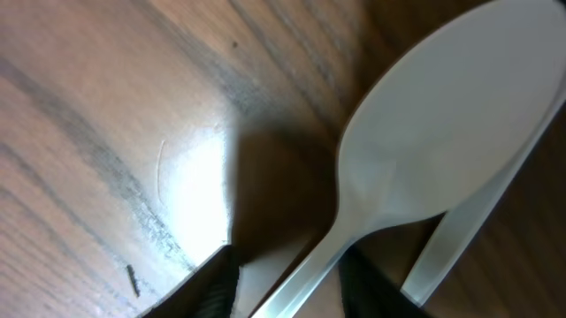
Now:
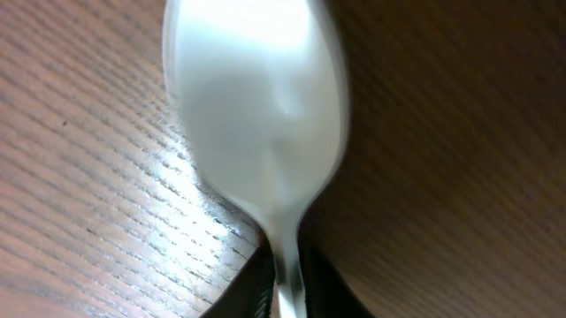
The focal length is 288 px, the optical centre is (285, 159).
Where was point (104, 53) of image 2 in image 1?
out of view
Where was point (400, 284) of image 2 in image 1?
out of view
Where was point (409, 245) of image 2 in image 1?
out of view
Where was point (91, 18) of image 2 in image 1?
out of view
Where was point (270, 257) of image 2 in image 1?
on the gripper
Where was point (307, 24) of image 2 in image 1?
out of view
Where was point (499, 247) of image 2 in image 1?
out of view
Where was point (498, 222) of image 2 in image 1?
out of view
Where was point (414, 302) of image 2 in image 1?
out of view
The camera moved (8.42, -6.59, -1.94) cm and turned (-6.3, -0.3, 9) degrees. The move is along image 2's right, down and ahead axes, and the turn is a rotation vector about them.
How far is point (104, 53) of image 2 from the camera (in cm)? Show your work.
Same point in image 1: out of view, so can't triangulate
Estimated depth ≈ 7.0 cm
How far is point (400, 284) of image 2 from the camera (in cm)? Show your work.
Same point in image 1: out of view, so can't triangulate
Estimated depth ≈ 10.0 cm
